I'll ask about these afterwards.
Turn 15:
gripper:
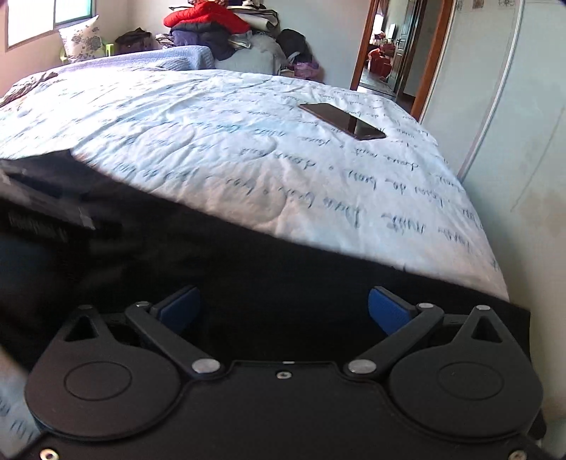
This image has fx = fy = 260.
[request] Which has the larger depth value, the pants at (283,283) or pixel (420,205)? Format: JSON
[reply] {"estimate": "pixel (420,205)"}
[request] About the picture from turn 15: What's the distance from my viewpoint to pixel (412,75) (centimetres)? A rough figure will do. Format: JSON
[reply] {"estimate_cm": 303}
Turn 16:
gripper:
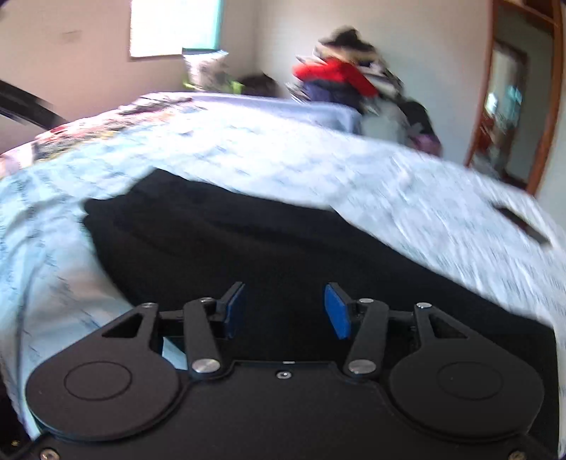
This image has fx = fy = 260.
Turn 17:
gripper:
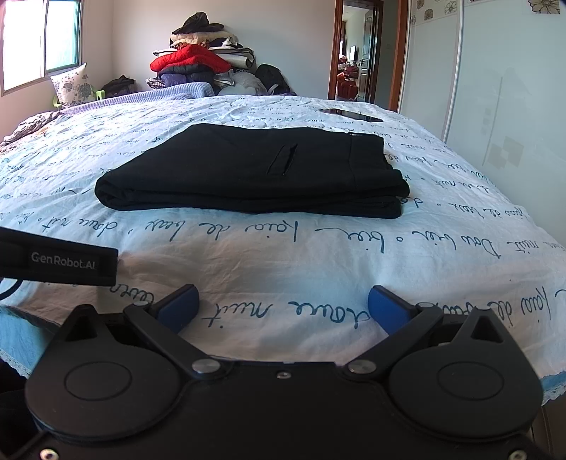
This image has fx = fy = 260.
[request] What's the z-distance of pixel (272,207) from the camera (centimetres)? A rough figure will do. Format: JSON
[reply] {"estimate_cm": 20}
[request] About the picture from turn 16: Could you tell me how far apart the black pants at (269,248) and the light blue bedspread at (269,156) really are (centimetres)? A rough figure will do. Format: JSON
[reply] {"estimate_cm": 30}
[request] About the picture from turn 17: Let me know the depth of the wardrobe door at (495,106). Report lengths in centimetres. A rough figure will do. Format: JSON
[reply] {"estimate_cm": 54}
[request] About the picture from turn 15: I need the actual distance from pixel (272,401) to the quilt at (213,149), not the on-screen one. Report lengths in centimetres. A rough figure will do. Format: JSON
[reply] {"estimate_cm": 28}
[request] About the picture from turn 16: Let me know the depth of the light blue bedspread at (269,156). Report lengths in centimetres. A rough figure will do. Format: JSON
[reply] {"estimate_cm": 51}
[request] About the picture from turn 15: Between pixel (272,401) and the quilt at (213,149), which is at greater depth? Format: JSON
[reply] {"estimate": "quilt at (213,149)"}
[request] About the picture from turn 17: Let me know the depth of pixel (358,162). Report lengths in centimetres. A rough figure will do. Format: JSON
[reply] {"estimate_cm": 24}
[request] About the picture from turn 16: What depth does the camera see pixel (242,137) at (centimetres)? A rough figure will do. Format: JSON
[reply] {"estimate_cm": 62}
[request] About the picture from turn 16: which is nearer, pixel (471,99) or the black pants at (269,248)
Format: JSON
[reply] {"estimate": "black pants at (269,248)"}
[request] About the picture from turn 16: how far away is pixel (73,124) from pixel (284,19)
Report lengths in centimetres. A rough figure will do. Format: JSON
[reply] {"estimate_cm": 253}
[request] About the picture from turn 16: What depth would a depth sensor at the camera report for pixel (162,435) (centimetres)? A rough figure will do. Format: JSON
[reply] {"estimate_cm": 3}
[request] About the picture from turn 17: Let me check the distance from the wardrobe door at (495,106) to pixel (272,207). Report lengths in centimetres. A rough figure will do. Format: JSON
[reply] {"estimate_cm": 81}
